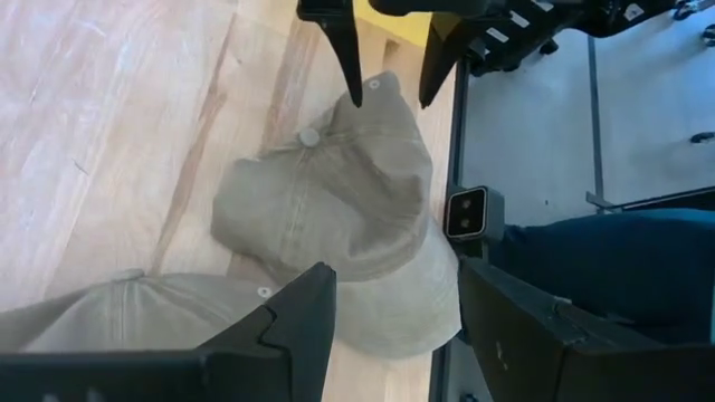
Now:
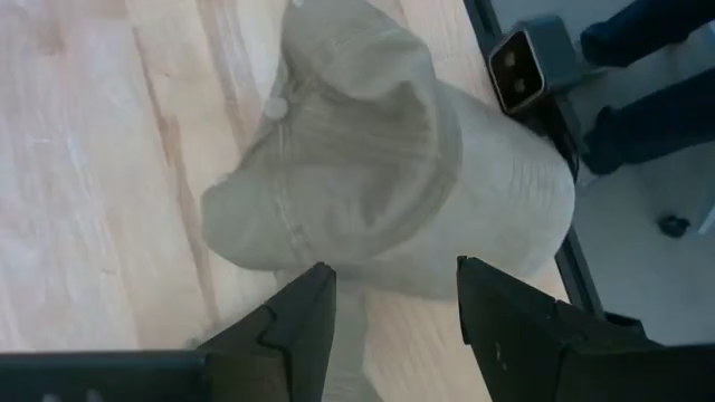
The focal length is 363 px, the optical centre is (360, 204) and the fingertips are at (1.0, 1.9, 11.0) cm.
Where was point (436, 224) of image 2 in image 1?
[386, 280]
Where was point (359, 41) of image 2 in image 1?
[399, 135]
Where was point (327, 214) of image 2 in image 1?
[326, 230]
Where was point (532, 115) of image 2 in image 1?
[462, 246]
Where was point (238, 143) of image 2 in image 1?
[263, 140]
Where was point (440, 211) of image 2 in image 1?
[393, 273]
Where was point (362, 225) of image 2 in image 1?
[347, 251]
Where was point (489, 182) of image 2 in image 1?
[431, 271]
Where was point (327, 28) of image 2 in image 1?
[385, 115]
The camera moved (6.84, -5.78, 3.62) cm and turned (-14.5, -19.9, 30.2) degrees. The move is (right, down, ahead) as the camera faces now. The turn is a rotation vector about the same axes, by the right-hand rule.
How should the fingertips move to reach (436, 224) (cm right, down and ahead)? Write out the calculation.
In image 1: (386, 280)
Lens distortion: small
With the camera's turn undone = (386, 280) rotated by (14.5, 19.9, -30.2) degrees = (529, 133)
Disparity in x = 529 − 436 = 93 px
Pixels from centre = 529 − 360 = 169 px
Depth = (focal length × move right − pixels from centre × move ahead) / disparity = (363 × 6.84 − 169 × 3.62) / 93 = (2482.92 − 611.78) / 93 = 1871.14 / 93 = 20.1 cm
Right of the camera = (x − centre x) × depth / focal length = (436 − 360) × 20.1 / 363 = 4.2 cm
Down from the camera = (y − centre y) × depth / focal length = (224 − 204) × 20.1 / 363 = 1.1 cm
Offset = (right, down, depth) − fingertips = (4.2, 1.1, 20.1) − (1.0, 1.9, 11.0) = (3.2, -0.8, 9.1) cm
Between the fingers? no
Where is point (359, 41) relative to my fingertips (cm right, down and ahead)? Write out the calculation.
In image 1: (399, 135)
Lens distortion: small
With the camera's turn undone = (399, 135) rotated by (14.5, 19.9, -30.2) degrees = (465, -24)
Disparity in x = 465 − 359 = 106 px
Pixels from centre = 465 − 360 = 105 px
Depth = (focal length × move right − pixels from centre × move ahead) / disparity = (363 × 6.84 − 105 × 3.62) / 106 = (2482.92 − 380.1) / 106 = 2102.82 / 106 = 19.8 cm
Right of the camera = (x − centre x) × depth / focal length = (359 − 360) × 19.8 / 363 = -0.1 cm
Down from the camera = (y − centre y) × depth / focal length = (41 − 204) × 19.8 / 363 = -8.9 cm
Offset = (right, down, depth) − fingertips = (-0.1, -8.9, 19.8) − (1.0, 1.9, 11.0) = (-1.1, -10.8, 8.8) cm
Between the fingers? no
